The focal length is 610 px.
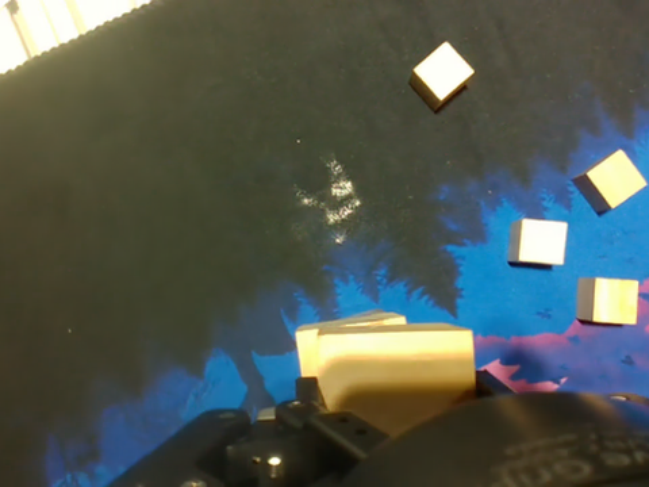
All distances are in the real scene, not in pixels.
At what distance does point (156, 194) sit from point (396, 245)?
0.617 feet

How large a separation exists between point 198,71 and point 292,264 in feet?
0.547

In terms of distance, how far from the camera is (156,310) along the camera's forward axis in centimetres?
46.0

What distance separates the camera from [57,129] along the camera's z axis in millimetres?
468

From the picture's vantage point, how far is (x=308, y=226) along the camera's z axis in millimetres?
463

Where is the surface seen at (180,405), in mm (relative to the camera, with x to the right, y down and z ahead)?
(-109, 122, 456)

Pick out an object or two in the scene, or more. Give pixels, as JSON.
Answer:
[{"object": "held block", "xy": [392, 359]}]

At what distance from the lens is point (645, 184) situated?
0.460 metres

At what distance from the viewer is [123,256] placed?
462mm

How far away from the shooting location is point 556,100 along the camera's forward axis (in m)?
0.466

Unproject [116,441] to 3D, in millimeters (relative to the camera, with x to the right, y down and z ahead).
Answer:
(-157, 150, 455)

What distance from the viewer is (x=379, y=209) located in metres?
0.463

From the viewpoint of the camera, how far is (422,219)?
463mm

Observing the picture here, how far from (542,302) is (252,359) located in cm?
21.8

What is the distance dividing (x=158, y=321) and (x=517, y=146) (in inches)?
11.78
